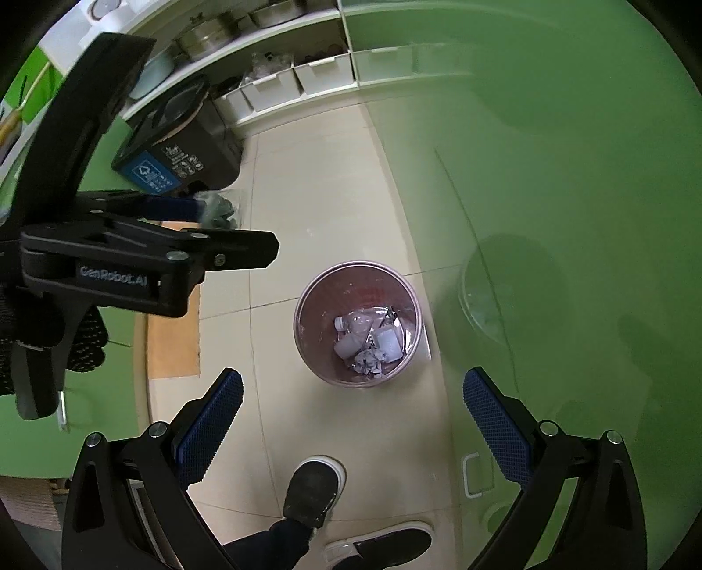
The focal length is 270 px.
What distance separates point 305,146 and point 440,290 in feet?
2.459

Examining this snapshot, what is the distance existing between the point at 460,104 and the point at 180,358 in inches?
35.20

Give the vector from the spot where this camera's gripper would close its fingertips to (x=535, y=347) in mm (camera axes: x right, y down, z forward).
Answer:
(111, -6, 9)

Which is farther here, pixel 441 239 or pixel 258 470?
pixel 258 470

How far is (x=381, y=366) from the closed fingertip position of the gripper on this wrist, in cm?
43.5

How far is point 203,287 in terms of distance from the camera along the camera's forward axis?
0.750 m

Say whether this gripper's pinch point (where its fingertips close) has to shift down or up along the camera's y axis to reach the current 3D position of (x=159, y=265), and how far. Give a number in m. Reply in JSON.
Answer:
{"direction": "up", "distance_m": 0.046}

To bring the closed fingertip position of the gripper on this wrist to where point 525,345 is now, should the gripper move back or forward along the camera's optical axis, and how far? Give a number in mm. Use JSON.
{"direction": "forward", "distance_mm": 22}

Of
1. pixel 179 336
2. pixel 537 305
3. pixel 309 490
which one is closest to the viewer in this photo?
pixel 537 305

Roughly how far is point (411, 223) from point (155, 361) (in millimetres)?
902

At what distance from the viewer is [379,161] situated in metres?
0.765

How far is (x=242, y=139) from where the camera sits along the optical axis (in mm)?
939

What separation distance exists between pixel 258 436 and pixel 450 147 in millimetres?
711

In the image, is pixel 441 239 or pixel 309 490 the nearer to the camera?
pixel 441 239

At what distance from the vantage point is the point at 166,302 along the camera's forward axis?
0.065m

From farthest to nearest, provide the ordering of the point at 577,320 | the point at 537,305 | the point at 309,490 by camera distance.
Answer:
1. the point at 309,490
2. the point at 537,305
3. the point at 577,320

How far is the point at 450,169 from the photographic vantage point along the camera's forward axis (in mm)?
222

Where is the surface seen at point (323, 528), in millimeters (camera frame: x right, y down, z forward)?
(-78, 590, 501)

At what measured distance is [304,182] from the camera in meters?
0.793

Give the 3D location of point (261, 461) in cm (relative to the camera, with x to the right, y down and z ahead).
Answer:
(-24.0, 42.3, 57.9)

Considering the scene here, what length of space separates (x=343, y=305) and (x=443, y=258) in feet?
0.897

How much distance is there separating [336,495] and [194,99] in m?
1.184

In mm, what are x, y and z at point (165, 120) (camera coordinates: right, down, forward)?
(-579, -547, 537)

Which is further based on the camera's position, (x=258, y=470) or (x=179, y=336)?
(x=179, y=336)

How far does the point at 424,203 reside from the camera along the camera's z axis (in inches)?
15.39

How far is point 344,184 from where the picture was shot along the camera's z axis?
762 mm

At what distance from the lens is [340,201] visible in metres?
0.745
